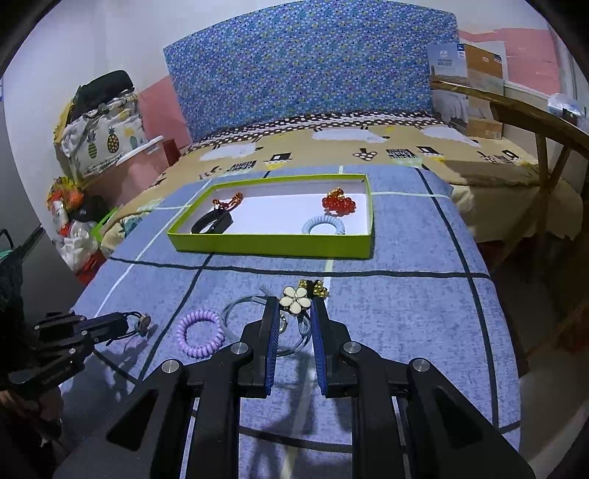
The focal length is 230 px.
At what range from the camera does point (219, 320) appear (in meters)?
0.204

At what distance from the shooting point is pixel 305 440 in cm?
11.4

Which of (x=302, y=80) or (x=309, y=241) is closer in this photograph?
(x=309, y=241)

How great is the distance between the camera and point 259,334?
0.088 m

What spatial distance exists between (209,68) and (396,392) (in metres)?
1.676

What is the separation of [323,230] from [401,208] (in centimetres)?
12.0

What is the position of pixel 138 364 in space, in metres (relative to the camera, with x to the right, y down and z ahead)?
(-0.159, 0.120, 0.170)

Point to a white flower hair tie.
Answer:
[295, 300]

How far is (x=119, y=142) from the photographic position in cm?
79.0

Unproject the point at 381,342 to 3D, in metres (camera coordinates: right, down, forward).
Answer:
(0.072, 0.077, 0.163)

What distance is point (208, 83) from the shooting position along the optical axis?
1.132 m

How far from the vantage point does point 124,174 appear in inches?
34.73

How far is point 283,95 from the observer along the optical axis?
1.178 metres

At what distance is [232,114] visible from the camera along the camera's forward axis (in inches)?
50.28

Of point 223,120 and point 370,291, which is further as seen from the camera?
point 223,120

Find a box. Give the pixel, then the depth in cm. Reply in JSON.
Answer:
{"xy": [276, 245], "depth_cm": 25.4}

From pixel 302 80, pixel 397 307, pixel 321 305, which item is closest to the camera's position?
pixel 321 305

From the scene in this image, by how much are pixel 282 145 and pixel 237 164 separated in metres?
0.224

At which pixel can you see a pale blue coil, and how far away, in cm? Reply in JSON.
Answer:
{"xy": [324, 225], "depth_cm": 29.5}

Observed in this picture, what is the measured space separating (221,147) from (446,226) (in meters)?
1.116
